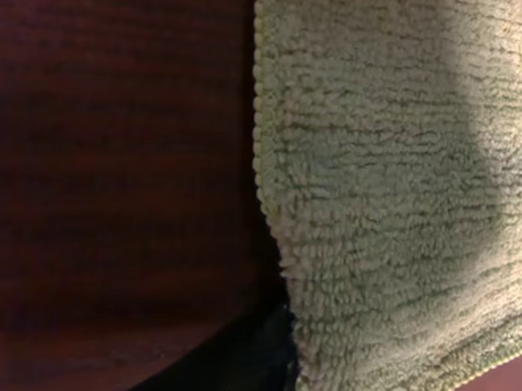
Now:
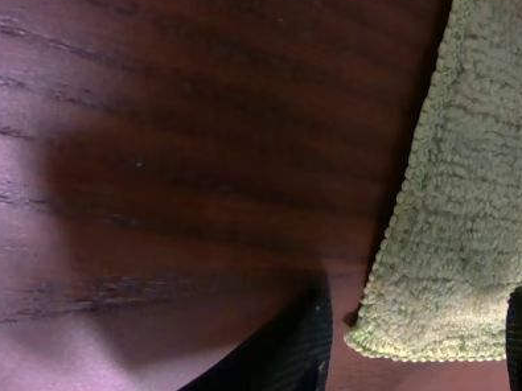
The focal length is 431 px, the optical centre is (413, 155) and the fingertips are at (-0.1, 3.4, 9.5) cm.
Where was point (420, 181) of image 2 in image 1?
[275, 215]
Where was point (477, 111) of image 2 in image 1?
[320, 126]
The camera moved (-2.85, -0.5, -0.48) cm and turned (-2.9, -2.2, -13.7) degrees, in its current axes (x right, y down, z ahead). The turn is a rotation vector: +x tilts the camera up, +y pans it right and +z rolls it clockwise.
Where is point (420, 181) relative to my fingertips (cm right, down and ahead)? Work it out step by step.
Same point in image 1: (275, 215)
Lens distortion: small
With the camera's turn undone = (275, 215) rotated by (2.9, 2.2, 13.7) degrees = (286, 161)
Disparity in x = 286 - 420 = -134 px
Pixels from centre = 286 - 413 = -127 px
Depth = (focal length * move right - pixels from centre * move ahead) / disparity = (431 * (-2.85) - (-127) * (-0.48)) / (-134) = (-1228.35 - 60.96) / (-134) = -1289.31 / (-134) = 9.6 cm
Right of the camera = (x - centre x) * depth / focal length = (420 - 413) * 9.6 / 431 = 0.2 cm
Down from the camera = (y - centre y) * depth / focal length = (181 - 155) * 9.6 / 431 = 0.6 cm
Offset = (right, down, depth) - fingertips = (0.2, 0.6, 9.6) - (-0.1, 3.4, 9.5) = (0.3, -2.8, 0.1) cm
Between the fingers? no
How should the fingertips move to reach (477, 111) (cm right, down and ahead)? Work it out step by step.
Same point in image 1: (320, 126)
Lens distortion: small
With the camera's turn undone = (320, 126) rotated by (2.9, 2.2, 13.7) degrees = (349, 85)
Disparity in x = 349 - 477 = -128 px
Pixels from centre = 349 - 413 = -64 px
Depth = (focal length * move right - pixels from centre * move ahead) / disparity = (431 * (-2.85) - (-64) * (-0.48)) / (-128) = (-1228.35 - 30.72) / (-128) = -1259.07 / (-128) = 9.8 cm
Right of the camera = (x - centre x) * depth / focal length = (477 - 413) * 9.8 / 431 = 1.5 cm
Down from the camera = (y - centre y) * depth / focal length = (111 - 155) * 9.8 / 431 = -1.0 cm
Offset = (right, down, depth) - fingertips = (1.5, -1.0, 9.8) - (-0.1, 3.4, 9.5) = (1.6, -4.4, 0.3) cm
Between the fingers? no
